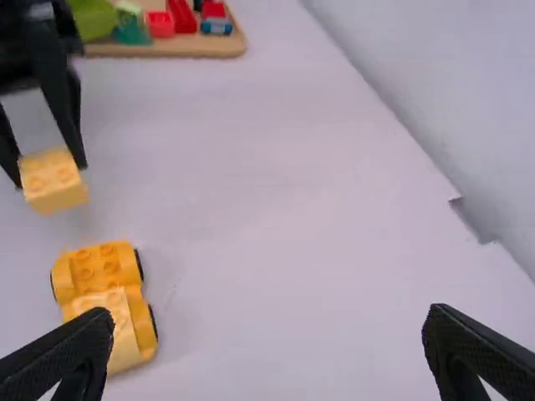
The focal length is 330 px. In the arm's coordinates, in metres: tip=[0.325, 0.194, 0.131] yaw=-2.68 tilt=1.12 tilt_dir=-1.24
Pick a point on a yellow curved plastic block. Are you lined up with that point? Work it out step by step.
Yellow curved plastic block: at (54, 187)
Where the gripper would land if it went straight down: (210, 399)
Error right in the picture: about -0.114 m
Error up in the picture: about 0.099 m
Picture right, in the arm's axes = (cos(yaw), sin(yaw)) = (cos(-2.68), sin(-2.68)) = (-0.895, -0.445)
Picture up, in the arm's axes = (-sin(yaw), cos(yaw)) = (0.445, -0.895)
Move = error right * picture right + error up * picture up = -0.114 * (-0.895, -0.445) + 0.099 * (0.445, -0.895) = (0.146, -0.038) m
New position = tip + move = (0.325, 0.194) + (0.146, -0.038) = (0.471, 0.156) m
Length of the move = sqrt(0.146^2 + (-0.038)^2) = 0.151 m
Lined up (within 0.02 m)? 0.151 >= 0.02, so no
